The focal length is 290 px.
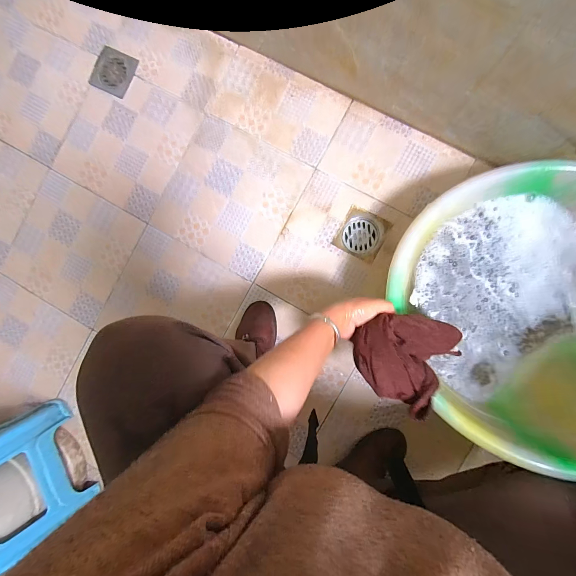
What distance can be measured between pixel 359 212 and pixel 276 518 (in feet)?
1.97

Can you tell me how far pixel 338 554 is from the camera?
161mm

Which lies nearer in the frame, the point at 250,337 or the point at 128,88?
the point at 250,337

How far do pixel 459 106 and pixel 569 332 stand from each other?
1.521ft

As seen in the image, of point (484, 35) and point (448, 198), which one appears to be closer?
point (484, 35)

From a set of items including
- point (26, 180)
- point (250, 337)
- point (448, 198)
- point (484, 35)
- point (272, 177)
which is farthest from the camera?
point (26, 180)

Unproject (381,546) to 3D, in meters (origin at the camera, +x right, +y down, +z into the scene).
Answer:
(0.061, 0.168, 0.188)

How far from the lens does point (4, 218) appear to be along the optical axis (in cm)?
75.8

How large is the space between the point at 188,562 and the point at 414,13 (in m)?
0.63

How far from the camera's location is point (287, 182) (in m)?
0.67

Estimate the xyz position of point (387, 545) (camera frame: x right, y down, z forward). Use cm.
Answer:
(6.5, 17.0, 19.1)

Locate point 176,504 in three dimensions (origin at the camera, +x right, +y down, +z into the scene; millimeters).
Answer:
(-58, 113, 151)

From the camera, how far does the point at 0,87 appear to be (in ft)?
2.54

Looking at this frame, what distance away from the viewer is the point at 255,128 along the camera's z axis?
0.69 metres

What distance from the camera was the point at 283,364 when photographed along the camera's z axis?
12.90 inches

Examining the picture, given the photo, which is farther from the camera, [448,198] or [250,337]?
[250,337]

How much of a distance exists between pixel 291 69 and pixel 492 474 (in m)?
0.86

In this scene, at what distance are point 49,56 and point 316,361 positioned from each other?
3.390 feet

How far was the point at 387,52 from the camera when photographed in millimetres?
497

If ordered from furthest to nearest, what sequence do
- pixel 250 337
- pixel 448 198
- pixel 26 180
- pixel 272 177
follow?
1. pixel 26 180
2. pixel 272 177
3. pixel 250 337
4. pixel 448 198

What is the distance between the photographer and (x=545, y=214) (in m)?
0.52

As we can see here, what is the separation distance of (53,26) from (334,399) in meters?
1.18

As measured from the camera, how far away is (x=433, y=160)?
0.63 metres
